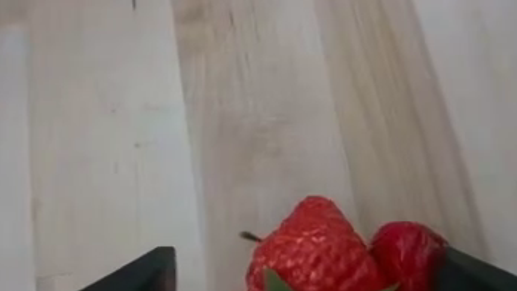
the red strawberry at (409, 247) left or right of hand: Right.
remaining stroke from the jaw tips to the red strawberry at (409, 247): 0.6cm.
